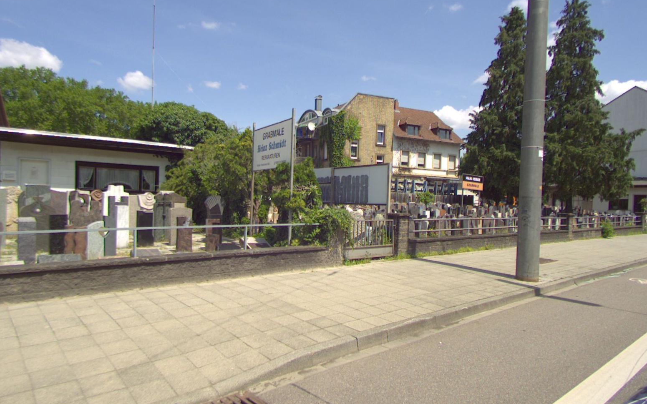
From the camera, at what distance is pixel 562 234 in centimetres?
1632

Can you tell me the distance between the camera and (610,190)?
29.2 meters

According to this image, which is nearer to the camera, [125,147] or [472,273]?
[472,273]

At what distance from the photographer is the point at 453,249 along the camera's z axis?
446 inches

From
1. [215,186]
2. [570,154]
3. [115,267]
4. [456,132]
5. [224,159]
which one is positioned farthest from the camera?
[456,132]

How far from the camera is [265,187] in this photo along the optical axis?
942 centimetres

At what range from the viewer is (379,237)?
959 cm

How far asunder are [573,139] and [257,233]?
25.5m

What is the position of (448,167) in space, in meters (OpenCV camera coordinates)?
(14.27, -3.79, 48.82)

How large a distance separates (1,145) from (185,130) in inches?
250

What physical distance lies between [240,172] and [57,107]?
74844mm

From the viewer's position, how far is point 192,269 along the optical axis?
626 centimetres

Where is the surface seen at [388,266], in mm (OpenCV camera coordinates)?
(1324, 1280, 8665)

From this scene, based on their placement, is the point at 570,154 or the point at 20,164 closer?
the point at 20,164

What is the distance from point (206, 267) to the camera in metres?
6.43

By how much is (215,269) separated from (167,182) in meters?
9.91

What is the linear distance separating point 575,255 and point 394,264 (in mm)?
6550

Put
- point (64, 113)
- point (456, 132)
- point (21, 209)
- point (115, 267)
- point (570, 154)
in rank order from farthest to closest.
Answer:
1. point (64, 113)
2. point (456, 132)
3. point (570, 154)
4. point (21, 209)
5. point (115, 267)

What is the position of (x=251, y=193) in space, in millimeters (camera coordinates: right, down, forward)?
(-1848, -210, 10516)

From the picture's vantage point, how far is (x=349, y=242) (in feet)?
29.2

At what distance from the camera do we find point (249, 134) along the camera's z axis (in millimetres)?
11322

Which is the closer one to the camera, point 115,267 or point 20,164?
point 115,267

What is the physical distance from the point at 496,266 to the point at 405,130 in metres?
38.0
